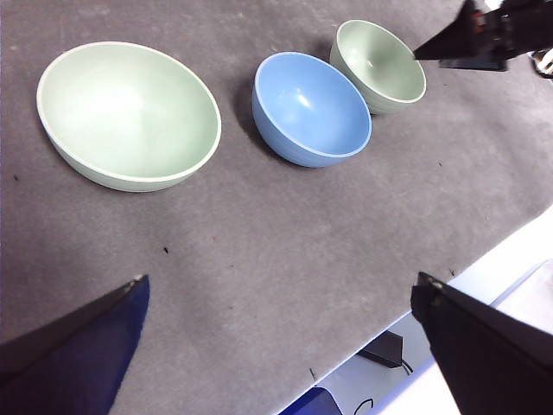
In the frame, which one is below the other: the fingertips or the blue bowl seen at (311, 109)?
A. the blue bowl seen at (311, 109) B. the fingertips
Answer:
B
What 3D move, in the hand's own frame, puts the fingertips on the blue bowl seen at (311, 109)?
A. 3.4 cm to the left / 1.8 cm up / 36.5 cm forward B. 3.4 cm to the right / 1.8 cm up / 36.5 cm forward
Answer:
B
